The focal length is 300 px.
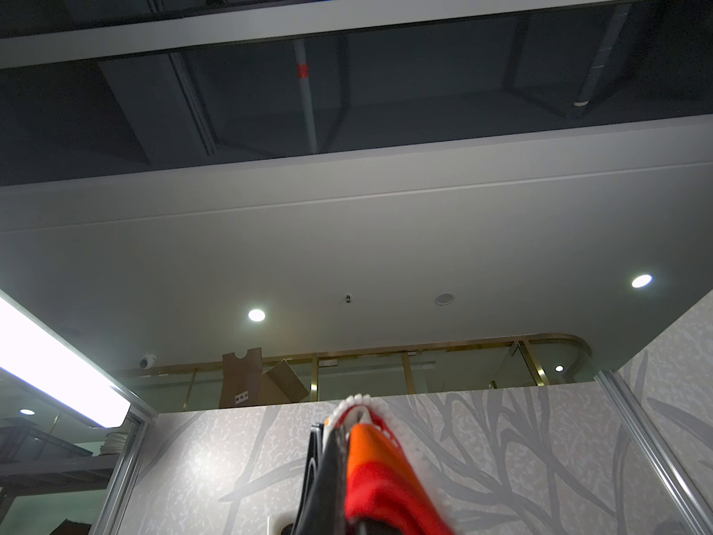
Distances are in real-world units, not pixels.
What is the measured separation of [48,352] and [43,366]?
0.018 meters

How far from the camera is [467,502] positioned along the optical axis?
0.554 meters

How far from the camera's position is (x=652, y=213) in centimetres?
183.4

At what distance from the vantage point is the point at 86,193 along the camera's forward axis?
57.81 inches

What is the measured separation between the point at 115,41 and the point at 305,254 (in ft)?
3.890

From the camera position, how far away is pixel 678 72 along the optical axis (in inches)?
78.61

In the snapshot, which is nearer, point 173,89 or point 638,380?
point 638,380

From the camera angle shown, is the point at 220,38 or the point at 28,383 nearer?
the point at 28,383

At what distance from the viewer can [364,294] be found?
2.135 meters

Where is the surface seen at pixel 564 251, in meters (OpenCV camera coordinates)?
(1.339, -0.097, 1.999)

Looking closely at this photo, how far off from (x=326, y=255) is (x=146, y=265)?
1.107 m

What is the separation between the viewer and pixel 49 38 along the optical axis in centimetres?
103.0

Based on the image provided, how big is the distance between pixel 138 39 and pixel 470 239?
1789 mm

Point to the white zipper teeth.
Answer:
(356, 403)

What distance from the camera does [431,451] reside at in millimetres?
609

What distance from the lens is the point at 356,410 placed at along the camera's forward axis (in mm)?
105

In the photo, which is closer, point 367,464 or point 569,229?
point 367,464

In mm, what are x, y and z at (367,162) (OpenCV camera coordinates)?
(49, -477, 1471)
